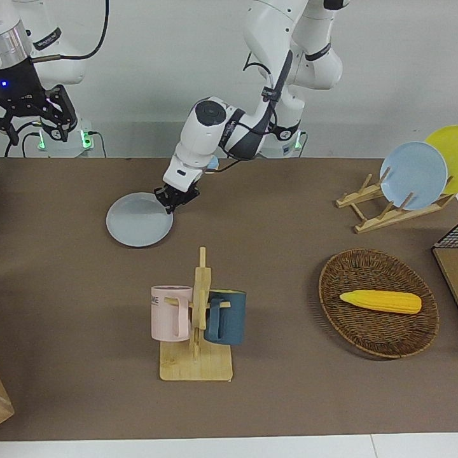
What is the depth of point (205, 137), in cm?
83.9
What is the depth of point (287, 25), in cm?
82.5
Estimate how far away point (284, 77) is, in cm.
85.9
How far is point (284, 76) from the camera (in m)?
0.86
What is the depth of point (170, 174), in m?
0.91
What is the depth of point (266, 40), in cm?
83.2
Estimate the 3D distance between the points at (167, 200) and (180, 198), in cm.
4.3
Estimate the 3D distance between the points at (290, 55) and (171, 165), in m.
0.35
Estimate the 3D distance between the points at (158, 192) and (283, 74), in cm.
40.8
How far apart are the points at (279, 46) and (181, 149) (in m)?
0.30
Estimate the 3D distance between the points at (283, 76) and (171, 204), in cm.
42.1
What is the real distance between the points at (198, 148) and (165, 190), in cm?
18.9
